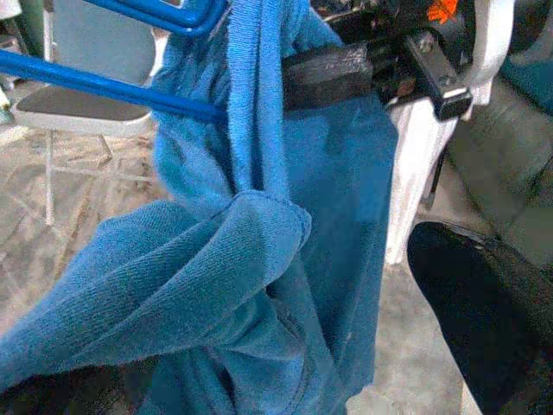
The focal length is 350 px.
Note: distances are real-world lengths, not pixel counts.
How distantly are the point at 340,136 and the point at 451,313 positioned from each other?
0.373 feet

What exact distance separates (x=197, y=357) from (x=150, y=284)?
0.160 ft

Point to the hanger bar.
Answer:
[104, 86]

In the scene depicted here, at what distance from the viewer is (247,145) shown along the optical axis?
0.11m

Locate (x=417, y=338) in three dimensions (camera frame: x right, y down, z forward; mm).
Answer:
(369, 350, 922)

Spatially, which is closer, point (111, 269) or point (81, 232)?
point (111, 269)

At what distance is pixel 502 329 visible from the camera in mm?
65

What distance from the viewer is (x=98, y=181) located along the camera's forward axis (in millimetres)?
1253

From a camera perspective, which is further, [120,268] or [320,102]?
[320,102]

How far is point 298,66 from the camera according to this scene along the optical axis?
0.435 feet

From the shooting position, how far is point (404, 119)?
0.74m

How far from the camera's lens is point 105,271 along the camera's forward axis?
6.5 centimetres

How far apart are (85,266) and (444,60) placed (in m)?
0.14

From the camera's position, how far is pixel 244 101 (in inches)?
4.38

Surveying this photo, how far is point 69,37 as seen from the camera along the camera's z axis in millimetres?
968

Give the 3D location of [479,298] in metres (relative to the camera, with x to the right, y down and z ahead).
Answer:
(0.041, 0.019, 0.071)

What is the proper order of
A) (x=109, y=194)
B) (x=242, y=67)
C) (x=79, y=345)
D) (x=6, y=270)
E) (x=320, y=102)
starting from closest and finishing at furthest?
(x=79, y=345)
(x=242, y=67)
(x=320, y=102)
(x=6, y=270)
(x=109, y=194)

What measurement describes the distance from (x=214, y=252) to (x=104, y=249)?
0.84 inches
